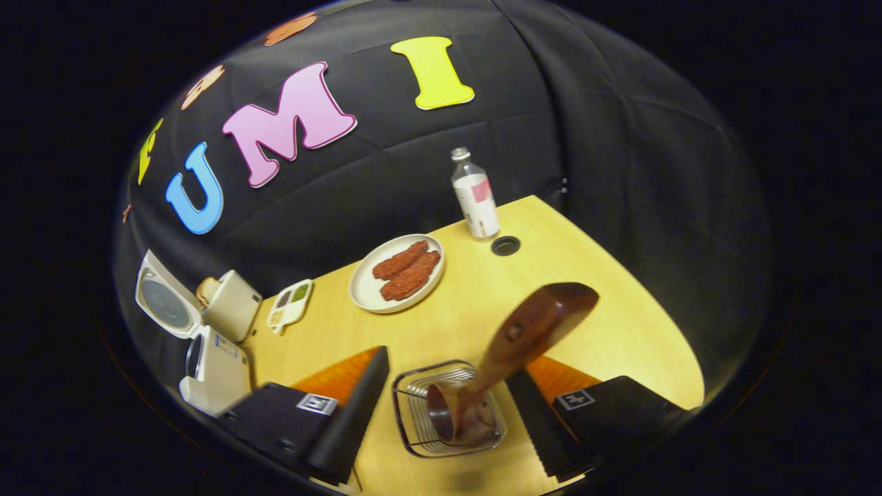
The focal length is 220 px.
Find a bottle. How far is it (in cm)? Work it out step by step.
Pixel: (470, 180)
Opposite edges: (458, 198), (490, 188)
Size in the image = √((490 − 458)² + (198 − 188)²) = 34 px
Physical size ≈ 5.6 cm
Depth = focal length × physical size ÷ size in the image = 220 × 5.6 ÷ 34 = 36.2 cm
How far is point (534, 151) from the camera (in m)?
0.551
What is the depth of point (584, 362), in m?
0.176
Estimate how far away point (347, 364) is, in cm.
10.8
